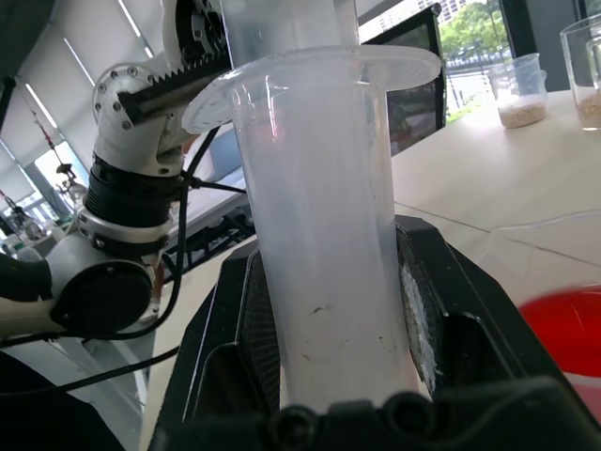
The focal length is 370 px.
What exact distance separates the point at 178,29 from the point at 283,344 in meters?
0.164

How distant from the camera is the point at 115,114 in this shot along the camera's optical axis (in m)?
0.223

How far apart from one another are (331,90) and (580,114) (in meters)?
0.538

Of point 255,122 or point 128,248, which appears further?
point 128,248

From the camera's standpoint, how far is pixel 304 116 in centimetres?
7.3

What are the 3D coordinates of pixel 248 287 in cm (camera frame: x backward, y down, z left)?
(-7.4, 1.2, 0.9)

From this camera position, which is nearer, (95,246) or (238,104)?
(238,104)

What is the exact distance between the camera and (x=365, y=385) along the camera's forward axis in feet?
0.270

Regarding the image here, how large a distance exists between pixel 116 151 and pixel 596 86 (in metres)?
0.509

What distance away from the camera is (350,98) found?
73 mm

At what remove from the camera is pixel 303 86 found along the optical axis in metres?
0.072

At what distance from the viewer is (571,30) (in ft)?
1.459

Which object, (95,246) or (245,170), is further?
(95,246)

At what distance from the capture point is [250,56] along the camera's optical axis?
0.260 ft

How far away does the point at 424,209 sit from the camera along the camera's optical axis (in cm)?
46.2

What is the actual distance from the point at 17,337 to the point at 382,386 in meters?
0.279

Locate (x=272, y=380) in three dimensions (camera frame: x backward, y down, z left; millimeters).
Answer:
(-74, 31, 5)

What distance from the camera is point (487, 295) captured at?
2.47 inches

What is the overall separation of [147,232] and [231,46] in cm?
21.2

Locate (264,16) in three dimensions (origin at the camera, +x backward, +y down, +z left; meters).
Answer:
(-0.076, -0.043, 0.006)

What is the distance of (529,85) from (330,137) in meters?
0.619
